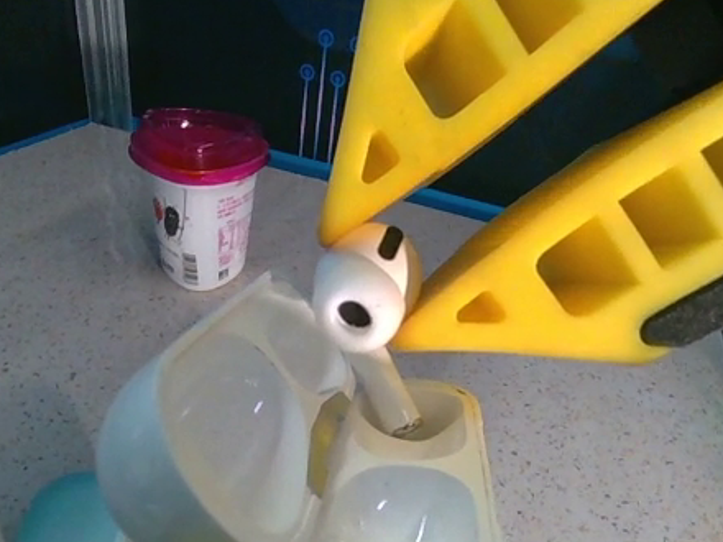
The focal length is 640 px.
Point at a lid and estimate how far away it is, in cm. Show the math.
Position in the image: (183, 143)
Endpoints: (130, 146), (267, 146)
Size in pixels = 267 - 130 = 137 px
True size ≈ 9.1 cm
Depth = focal length * true size / size in pixels = 640 * 9.1 / 137 = 42.5 cm
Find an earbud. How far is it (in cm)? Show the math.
Position in the image: (370, 275)
Endpoints: (330, 249), (401, 320)
Size in pixels = sqrt((401 - 330)^2 + (320 - 249)^2) = 100 px
True size ≈ 1.3 cm
Depth = focal length * true size / size in pixels = 640 * 1.3 / 100 = 8.3 cm
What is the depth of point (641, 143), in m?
0.08
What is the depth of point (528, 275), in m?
0.08
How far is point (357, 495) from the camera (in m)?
0.07
